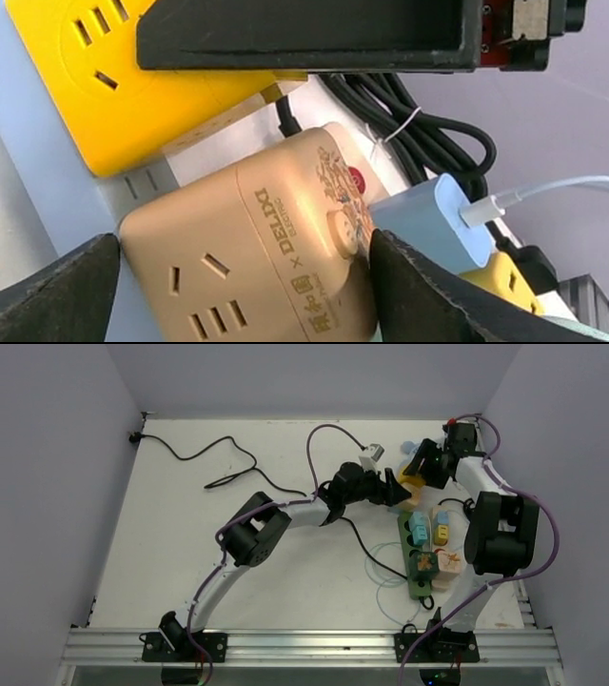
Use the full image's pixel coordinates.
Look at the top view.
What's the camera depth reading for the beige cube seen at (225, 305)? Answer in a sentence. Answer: The beige cube seen at (225, 305) has a depth from the camera of 13 cm.
